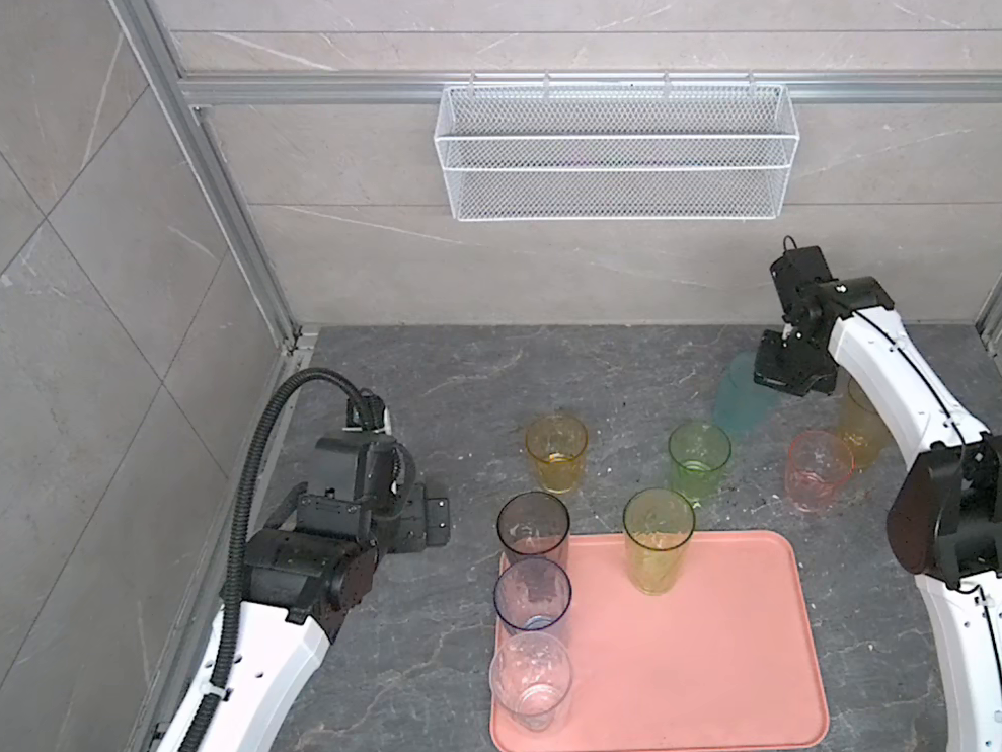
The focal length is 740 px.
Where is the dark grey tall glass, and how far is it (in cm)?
(526, 519), 84.3 cm
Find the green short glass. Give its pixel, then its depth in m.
(696, 460), 1.047 m
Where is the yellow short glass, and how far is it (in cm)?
(559, 464), 97.2 cm
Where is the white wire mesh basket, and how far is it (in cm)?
(647, 162), 96.5 cm
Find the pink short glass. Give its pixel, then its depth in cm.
(814, 471), 104.1 cm
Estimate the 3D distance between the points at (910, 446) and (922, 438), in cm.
2.2
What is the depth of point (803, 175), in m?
1.059
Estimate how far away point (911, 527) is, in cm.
65.3
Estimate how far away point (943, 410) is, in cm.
65.5
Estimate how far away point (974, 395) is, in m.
1.156
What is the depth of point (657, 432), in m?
1.106
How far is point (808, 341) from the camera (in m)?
0.812
